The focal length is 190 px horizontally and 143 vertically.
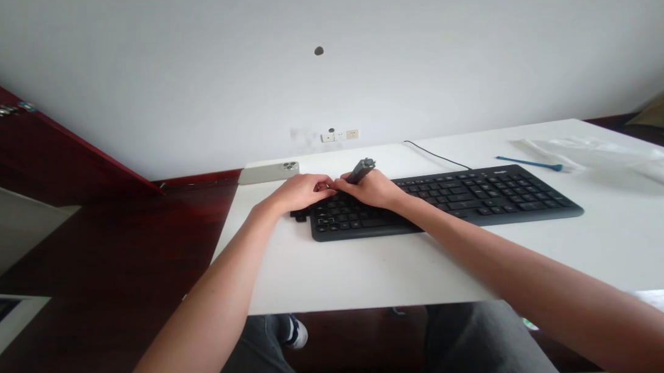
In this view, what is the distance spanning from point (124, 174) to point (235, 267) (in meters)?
1.96

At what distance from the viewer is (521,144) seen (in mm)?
486

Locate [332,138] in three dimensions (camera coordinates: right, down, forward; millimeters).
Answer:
(0, -463, 1367)

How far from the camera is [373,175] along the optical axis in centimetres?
33.1

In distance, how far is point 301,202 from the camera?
1.068ft

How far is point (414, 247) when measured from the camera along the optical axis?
31.1cm

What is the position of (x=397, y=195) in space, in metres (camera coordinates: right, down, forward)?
(0.103, 0.018, 0.314)

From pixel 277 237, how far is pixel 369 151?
375 millimetres

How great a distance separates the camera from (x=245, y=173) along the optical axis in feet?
1.61

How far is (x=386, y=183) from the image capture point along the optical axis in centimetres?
32.5

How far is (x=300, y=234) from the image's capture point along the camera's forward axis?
0.34 m

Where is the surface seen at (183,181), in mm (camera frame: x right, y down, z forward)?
(-1403, -62, 1647)

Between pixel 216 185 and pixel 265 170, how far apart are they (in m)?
1.64

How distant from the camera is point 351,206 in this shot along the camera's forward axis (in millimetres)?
364

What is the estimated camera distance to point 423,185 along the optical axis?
392 mm

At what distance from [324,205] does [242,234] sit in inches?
6.48

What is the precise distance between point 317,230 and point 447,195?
250 mm

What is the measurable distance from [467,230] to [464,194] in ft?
0.44
